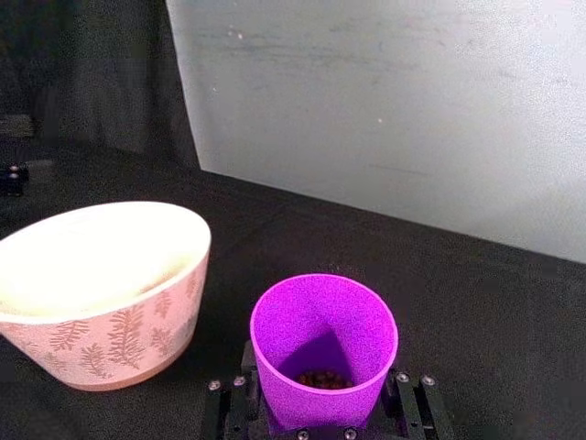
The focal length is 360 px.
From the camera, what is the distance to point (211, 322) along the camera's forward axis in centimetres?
27.9

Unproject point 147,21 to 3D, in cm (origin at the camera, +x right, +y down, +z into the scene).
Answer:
(-30.6, -42.1, 75.6)

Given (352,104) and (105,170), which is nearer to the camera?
(105,170)

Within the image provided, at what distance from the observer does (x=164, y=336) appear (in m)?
0.21

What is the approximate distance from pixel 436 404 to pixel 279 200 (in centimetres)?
34.8

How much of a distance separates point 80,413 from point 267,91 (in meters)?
0.70

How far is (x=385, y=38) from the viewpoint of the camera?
0.62m

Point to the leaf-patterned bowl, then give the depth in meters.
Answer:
(111, 331), 0.180 meters

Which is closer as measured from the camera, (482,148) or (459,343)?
(459,343)

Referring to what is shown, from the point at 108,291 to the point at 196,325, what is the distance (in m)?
0.08

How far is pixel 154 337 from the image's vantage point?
20.4cm

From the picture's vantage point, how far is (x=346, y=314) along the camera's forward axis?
0.509ft

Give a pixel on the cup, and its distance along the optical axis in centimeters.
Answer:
[316,316], 15.9 centimeters

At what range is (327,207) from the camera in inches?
17.24

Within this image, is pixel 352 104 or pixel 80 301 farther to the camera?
pixel 352 104

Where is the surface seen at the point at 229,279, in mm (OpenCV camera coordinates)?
(-57, 53, 325)

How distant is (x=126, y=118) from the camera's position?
841mm

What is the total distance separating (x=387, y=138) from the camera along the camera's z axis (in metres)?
0.70

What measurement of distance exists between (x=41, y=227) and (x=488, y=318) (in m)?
0.34
